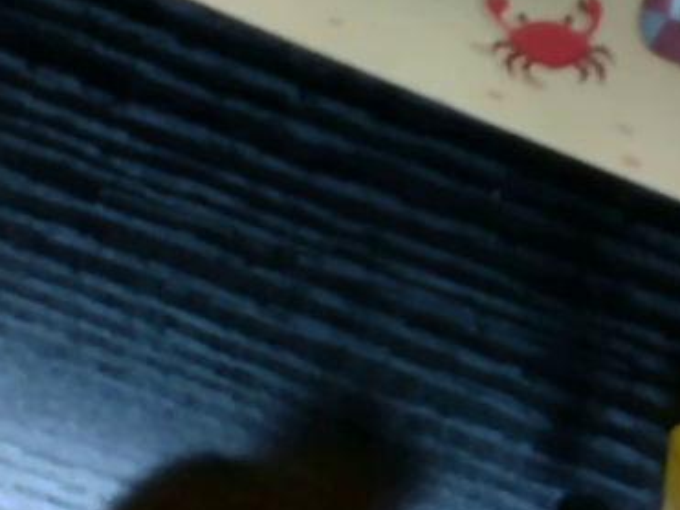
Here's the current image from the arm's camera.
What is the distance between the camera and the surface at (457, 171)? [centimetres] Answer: 11.3
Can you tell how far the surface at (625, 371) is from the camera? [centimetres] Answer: 11.8
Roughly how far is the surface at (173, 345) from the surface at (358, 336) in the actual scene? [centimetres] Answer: 2.1
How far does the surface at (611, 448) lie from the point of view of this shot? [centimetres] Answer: 12.1
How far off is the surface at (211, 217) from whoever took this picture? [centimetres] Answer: 11.7
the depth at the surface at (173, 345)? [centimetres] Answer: 12.2
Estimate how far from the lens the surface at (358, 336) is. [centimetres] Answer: 12.0
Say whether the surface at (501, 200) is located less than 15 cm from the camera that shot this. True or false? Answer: True
